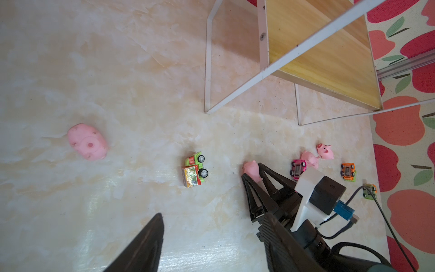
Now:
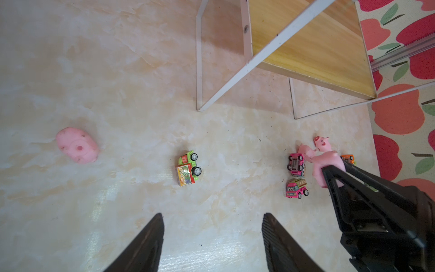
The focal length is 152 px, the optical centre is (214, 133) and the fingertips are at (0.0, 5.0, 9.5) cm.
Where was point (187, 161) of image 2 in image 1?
[194, 163]
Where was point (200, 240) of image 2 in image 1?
[203, 242]
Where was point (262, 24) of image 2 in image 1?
[279, 32]
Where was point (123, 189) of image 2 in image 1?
[130, 187]
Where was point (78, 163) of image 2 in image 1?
[87, 159]
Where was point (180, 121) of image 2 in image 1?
[187, 122]
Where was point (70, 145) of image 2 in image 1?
[82, 142]
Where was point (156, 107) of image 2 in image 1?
[165, 107]
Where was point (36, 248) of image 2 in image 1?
[42, 242]
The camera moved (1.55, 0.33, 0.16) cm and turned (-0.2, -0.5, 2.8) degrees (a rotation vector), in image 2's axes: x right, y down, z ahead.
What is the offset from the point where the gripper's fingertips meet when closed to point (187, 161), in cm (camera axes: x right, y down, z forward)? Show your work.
In image 1: (194, 163)
Lens distortion: small
With the camera's turn undone = (194, 163) rotated by (0.2, 0.5, -2.8) degrees = (197, 163)
Shift in x = 197 - 187 = 10 px
Pixels from centre = 197 - 214 = -17 px
Depth = (focal length * move right - pixels from centre * move ahead) / shift = (152 * 1.55 - (-17) * 0.16) / 10 = (235.6 - (-2.72)) / 10 = 238.32 / 10 = 23.8 cm
Right of the camera ~ -4.3 cm
Down from the camera ~ 4.2 cm
From the fingertips = (right, down, depth) - fingertips = (-4.3, 4.2, 23.8) - (0.0, 5.0, 9.5) = (-4.3, -0.8, 14.3) cm
Between the fingers? no
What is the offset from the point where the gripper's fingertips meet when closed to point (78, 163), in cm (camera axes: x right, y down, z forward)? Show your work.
In image 1: (87, 159)
Lens distortion: small
With the camera's turn undone = (87, 159) rotated by (0.2, 0.5, -2.8) degrees = (91, 164)
Shift in x = 91 - 78 = 13 px
Pixels from centre = 91 - 214 = -123 px
Depth = (focal length * move right - pixels from centre * move ahead) / shift = (152 * 1.55 - (-123) * 0.16) / 13 = (235.6 - (-19.68)) / 13 = 255.28 / 13 = 19.6 cm
Right of the camera ~ -17.6 cm
Down from the camera ~ 3.6 cm
From the fingertips = (right, down, depth) - fingertips = (-17.6, 3.6, 19.6) - (0.0, 5.0, 9.5) = (-17.6, -1.4, 10.1) cm
Between the fingers? no
